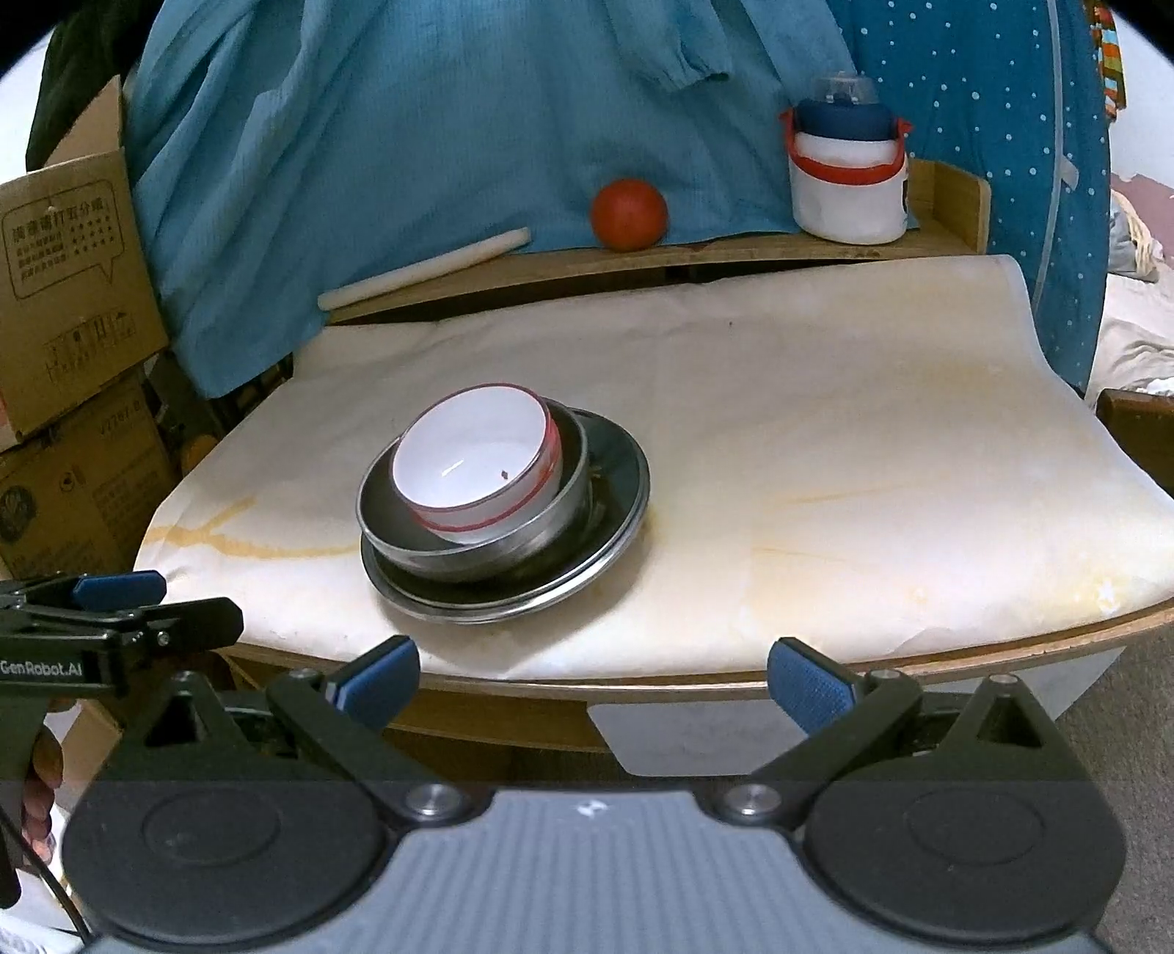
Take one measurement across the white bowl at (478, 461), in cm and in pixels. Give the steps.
Physical size ~ 7.0 cm
Edges: (410, 508), (551, 417)
Apparent size = sqrt((551 - 410)**2 + (508 - 417)**2) = 168 px
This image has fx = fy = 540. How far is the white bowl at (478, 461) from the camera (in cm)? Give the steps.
Depth = focal length * physical size / apparent size = 540 * 7.0 / 168 = 22.5 cm
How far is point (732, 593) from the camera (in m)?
0.21
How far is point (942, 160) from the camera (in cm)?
35.7
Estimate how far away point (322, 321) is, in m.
0.46
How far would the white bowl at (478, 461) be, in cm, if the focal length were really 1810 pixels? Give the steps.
Depth = focal length * physical size / apparent size = 1810 * 7.0 / 168 = 75.4 cm
